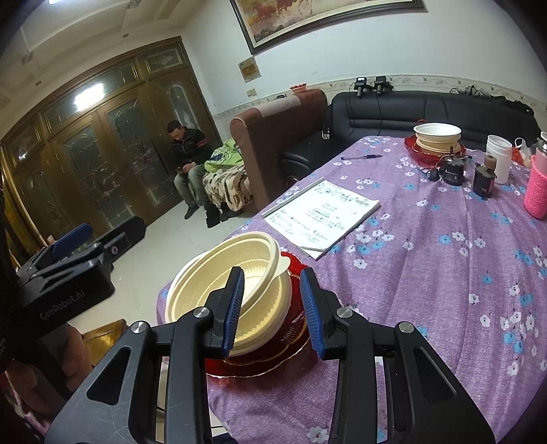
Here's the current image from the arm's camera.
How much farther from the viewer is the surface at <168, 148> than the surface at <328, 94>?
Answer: 0.98 m
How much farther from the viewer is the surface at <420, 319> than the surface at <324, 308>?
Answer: 0.11 m
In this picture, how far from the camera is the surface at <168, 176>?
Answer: 2.74 m
